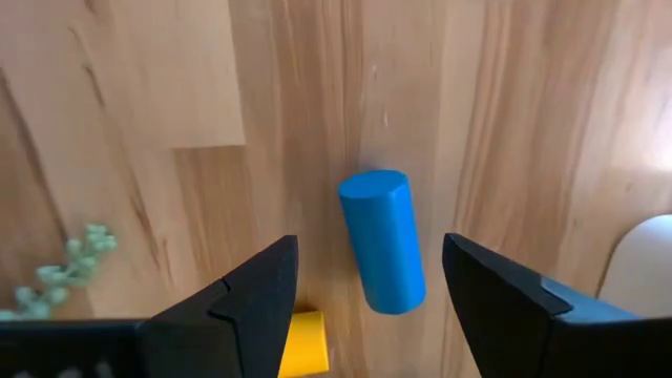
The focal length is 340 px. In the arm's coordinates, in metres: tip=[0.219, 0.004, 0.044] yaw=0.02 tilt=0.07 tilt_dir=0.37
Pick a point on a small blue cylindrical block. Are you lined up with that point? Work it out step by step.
Small blue cylindrical block: pixel (382, 242)
Where the gripper would land: (363, 209)
Error right in the image ≈ 0.008 m
Error up in the image ≈ -0.014 m
Image right, in the arm's axes = (cos(yaw), sin(yaw)) = (cos(0.02), sin(0.02)) = (1.000, 0.020)
Image up, in the arm's axes = (-sin(yaw), cos(yaw)) = (-0.020, 1.000)
Move = error right * image right + error up * image up = 0.008 * (1.000, 0.020) + (-0.014) * (-0.020, 1.000) = (0.008, -0.014) m
New position = tip + move = (0.219, 0.004) + (0.008, -0.014) = (0.227, -0.010) m
Length of the move = sqrt(0.008^2 + (-0.014)^2) = 0.016 m
Lined up (within 0.02 m)? 0.016 < 0.02, so yes
